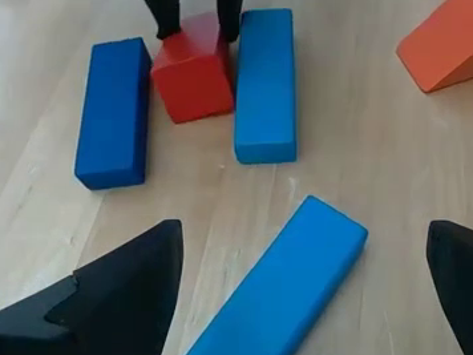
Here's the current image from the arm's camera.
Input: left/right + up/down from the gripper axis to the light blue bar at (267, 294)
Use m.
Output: Left 0.009 m, then down 0.027 m
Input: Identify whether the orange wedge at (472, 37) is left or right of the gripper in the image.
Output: Right
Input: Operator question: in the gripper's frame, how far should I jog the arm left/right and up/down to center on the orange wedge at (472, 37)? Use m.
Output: Right 0.074 m, then up 0.047 m
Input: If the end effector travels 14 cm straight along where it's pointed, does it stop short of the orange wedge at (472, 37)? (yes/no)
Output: No
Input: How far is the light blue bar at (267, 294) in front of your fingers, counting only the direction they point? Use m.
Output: Roughly 0.018 m
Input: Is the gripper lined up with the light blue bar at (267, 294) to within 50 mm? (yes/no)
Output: Yes
